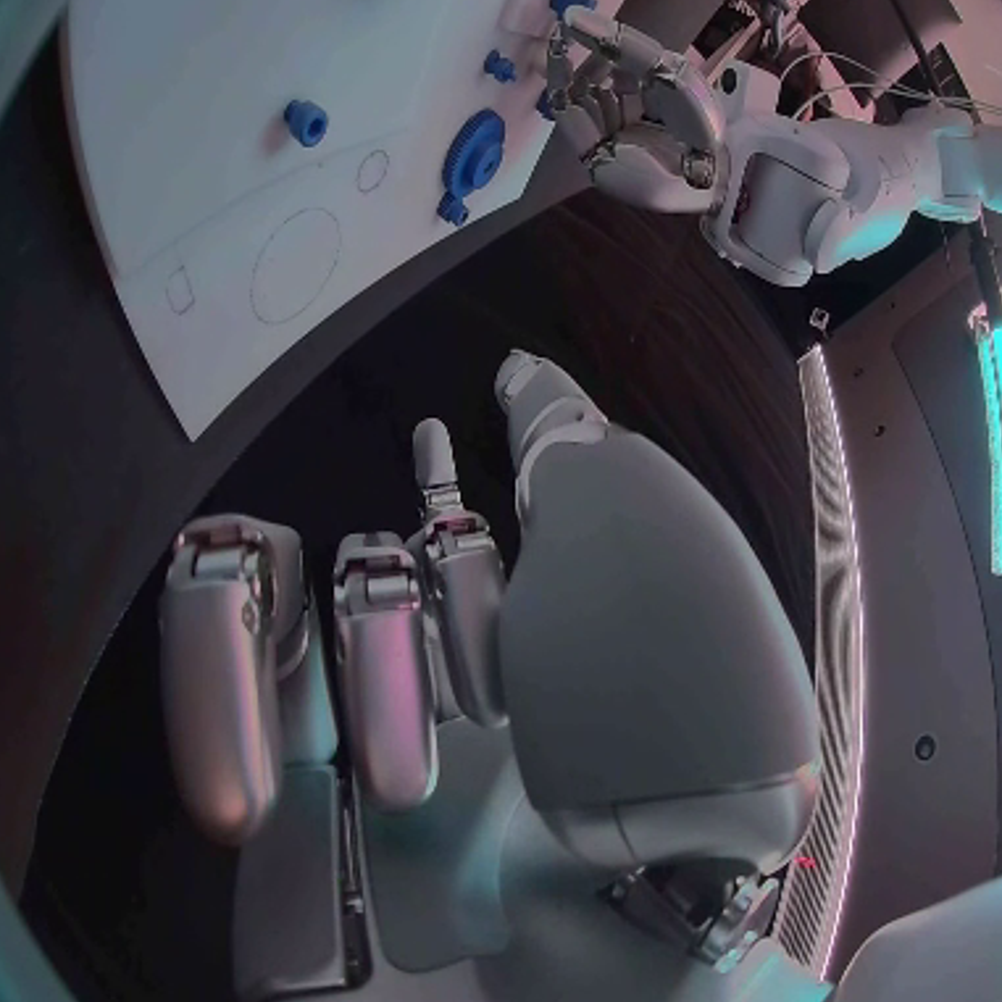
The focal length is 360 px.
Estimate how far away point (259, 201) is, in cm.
10.9
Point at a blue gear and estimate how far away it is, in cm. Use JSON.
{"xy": [474, 159], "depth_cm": 22.0}
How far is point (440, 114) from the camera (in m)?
0.171
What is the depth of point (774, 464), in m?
1.440
